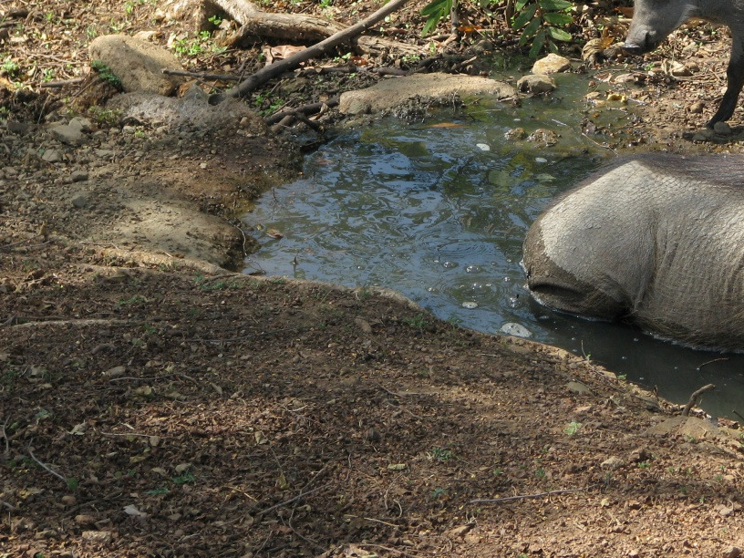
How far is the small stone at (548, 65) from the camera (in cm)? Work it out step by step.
Edges: (531, 70), (570, 61)
Actual span ≈ 27.0 cm
Span in the image = √((570 − 531)² + (70 − 61)²) = 40 px
Focal length ≈ 2250 px
Distance = focal length × actual span / span in the image = 2250 × 27.0 / 40 = 1518.8 cm
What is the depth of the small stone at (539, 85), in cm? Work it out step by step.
Edges: (516, 84), (556, 84)
Actual span ≈ 25.4 cm
Span in the image = 556 − 516 = 40 px
Distance = focal length × actual span / span in the image = 2250 × 25.4 / 40 = 1428.8 cm
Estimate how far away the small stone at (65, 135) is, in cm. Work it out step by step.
Edges: (48, 129), (86, 138)
Actual span ≈ 20.9 cm
Span in the image = √((86 − 48)² + (138 − 129)²) = 39 px
Distance = focal length × actual span / span in the image = 2250 × 20.9 / 39 = 1205.8 cm
